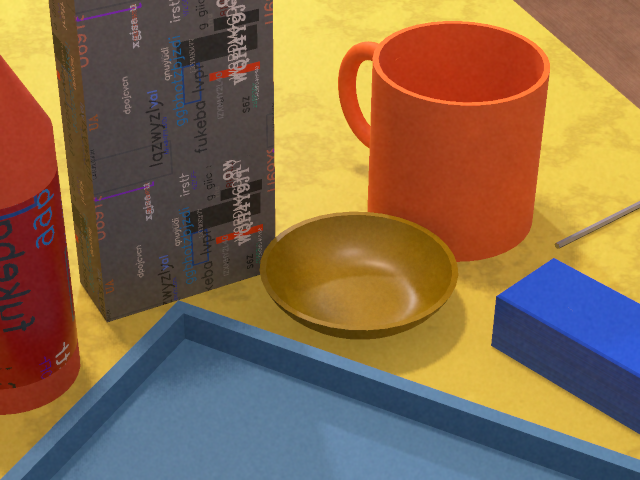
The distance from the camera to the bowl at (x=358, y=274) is 704 millimetres.
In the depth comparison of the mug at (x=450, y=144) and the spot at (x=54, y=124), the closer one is the mug at (x=450, y=144).
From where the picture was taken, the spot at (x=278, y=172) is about 787 millimetres away.
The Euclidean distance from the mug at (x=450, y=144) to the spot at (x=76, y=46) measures 190 millimetres.
